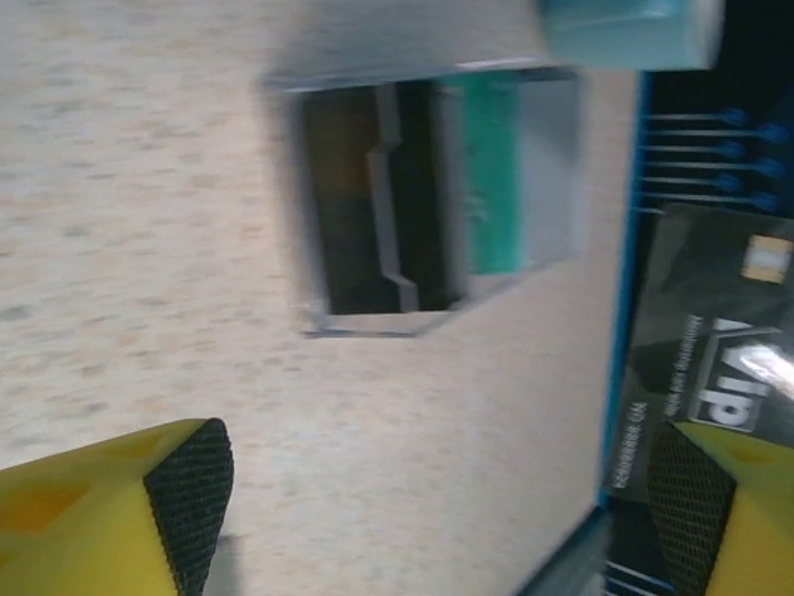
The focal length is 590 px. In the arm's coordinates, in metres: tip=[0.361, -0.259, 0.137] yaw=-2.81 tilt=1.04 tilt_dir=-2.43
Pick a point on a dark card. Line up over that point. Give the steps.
Dark card: at (724, 344)
Spot straight below the gripper: (53, 321)
Offset right in the image ~ 0.089 m
Offset up in the image ~ -0.001 m
Image right, in the arm's axes = (cos(yaw), sin(yaw)) = (cos(-2.81), sin(-2.81)) = (-0.946, -0.326)
Image up, in the arm's axes = (-sin(yaw), cos(yaw)) = (0.326, -0.946)
Move = offset right * image right + offset up * image up = 0.089 * (-0.946, -0.326) + (-0.001) * (0.326, -0.946) = (-0.085, -0.028) m
Target = tip + move = (0.361, -0.259) + (-0.085, -0.028) = (0.276, -0.287) m
Length of the move = sqrt((-0.085)**2 + (-0.028)**2) = 0.089 m
Lined up before moving (within 0.02 m)? 0.089 >= 0.02, so no
